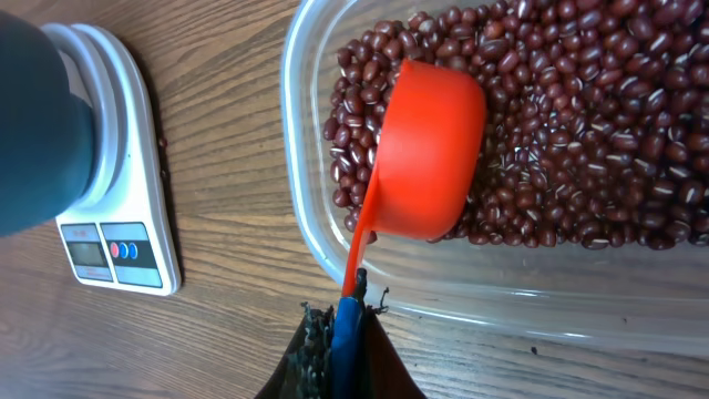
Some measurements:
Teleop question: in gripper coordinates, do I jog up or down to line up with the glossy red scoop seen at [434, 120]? Go up.
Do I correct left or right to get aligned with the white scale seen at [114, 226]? Left, no doubt.
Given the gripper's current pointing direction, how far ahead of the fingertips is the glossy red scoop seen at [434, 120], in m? Estimated 0.036 meters.
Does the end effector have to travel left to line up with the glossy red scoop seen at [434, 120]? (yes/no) No.
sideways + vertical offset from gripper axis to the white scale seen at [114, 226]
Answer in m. Move the gripper 0.195 meters left and 0.071 meters down.
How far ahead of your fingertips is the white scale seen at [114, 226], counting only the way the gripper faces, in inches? The white scale seen at [114, 226]: 7.2 inches.
